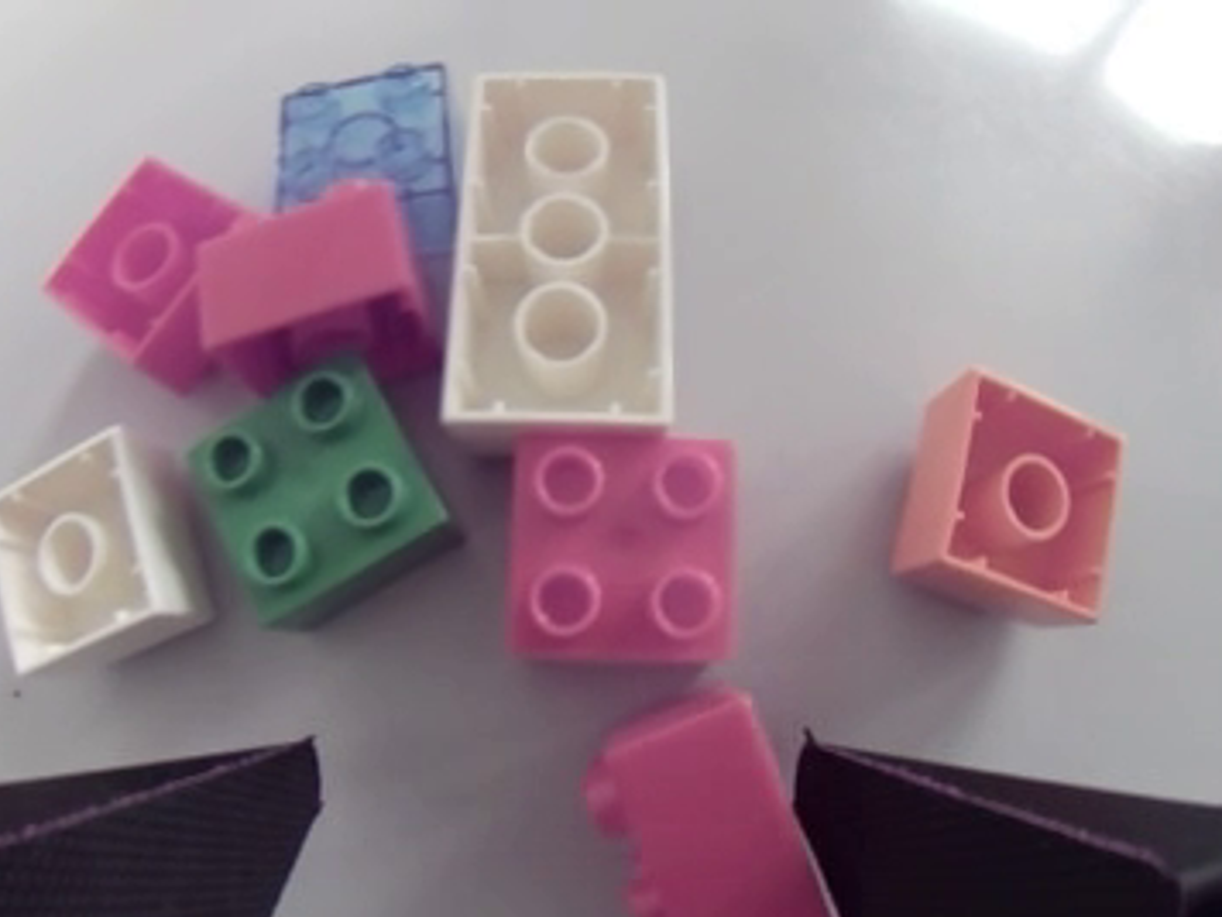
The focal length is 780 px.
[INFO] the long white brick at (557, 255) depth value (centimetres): 11.4
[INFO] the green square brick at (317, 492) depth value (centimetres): 10.9
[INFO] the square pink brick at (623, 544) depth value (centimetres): 10.5
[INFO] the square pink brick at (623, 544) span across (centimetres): 3.1
